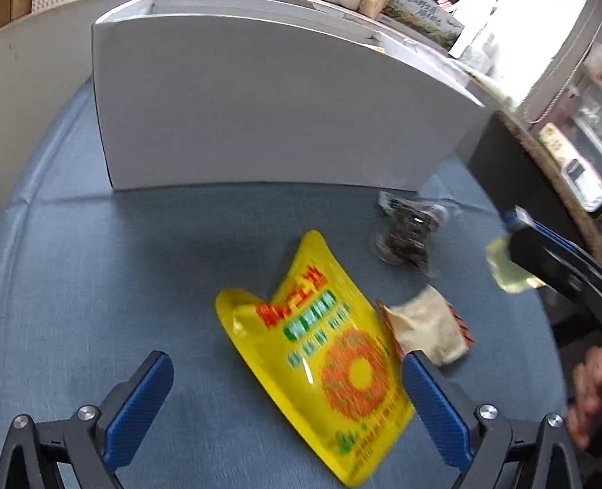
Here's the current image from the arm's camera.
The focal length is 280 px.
Q1. how much further is the spot at (x=502, y=162) than the spot at (x=469, y=460) from the cam
I need it in m. Reply in plain English.
A1. The spot at (x=502, y=162) sits 0.636 m further back.

Q2. In three-dimensional space, how far apart are the spot at (x=469, y=460) and the spot at (x=263, y=304)? I need it in m. Reply in plain English.
A2. I get 0.106 m.

Q3. depth of the spot at (x=474, y=303) relative to the spot at (x=192, y=468), how much more
I need it in m. Reply in plain English.
A3. 0.121 m.

Q4. Depth estimate for the spot at (x=189, y=286), please. I need it in m. Reply in plain English.
A4. 0.142 m.

